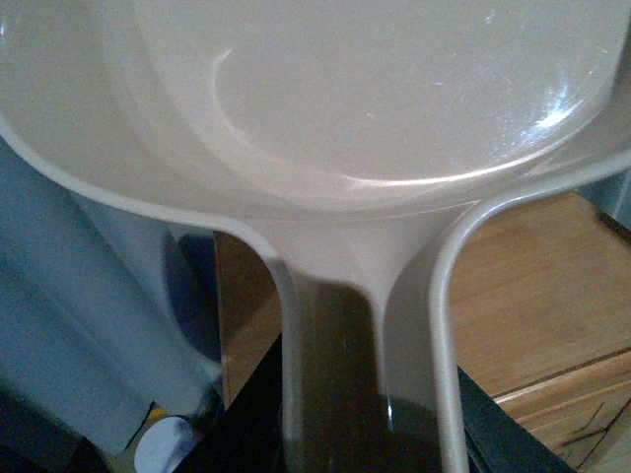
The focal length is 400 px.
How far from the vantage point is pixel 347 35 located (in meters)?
0.14

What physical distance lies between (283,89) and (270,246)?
9.8 centimetres

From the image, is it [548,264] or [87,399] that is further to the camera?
[87,399]

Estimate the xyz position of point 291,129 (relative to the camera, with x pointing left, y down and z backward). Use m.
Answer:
(0.009, -0.042, -0.148)

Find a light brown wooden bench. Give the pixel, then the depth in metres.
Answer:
(532,286), 0.427 metres

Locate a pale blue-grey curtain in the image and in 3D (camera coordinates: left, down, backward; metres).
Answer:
[69,297], at (0.351, 0.079, -0.557)

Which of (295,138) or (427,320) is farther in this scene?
(295,138)

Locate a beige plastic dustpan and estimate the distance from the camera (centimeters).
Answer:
(375, 89), 14.3 centimeters

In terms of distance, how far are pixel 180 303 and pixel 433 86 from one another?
1.961 feet

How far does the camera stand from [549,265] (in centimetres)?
44.2

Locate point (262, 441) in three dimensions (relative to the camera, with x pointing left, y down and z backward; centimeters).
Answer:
(0.8, 3.2, -6.3)

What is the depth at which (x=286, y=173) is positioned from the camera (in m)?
0.15

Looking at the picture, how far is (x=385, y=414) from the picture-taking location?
0.249ft

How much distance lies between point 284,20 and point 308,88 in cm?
2.8

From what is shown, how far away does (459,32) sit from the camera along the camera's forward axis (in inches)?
5.44

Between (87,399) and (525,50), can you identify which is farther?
(87,399)

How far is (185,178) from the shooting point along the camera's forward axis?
0.469ft

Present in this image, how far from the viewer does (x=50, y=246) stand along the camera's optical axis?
510 mm

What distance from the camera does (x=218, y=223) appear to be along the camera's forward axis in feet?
0.24

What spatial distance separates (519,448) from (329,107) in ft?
0.40
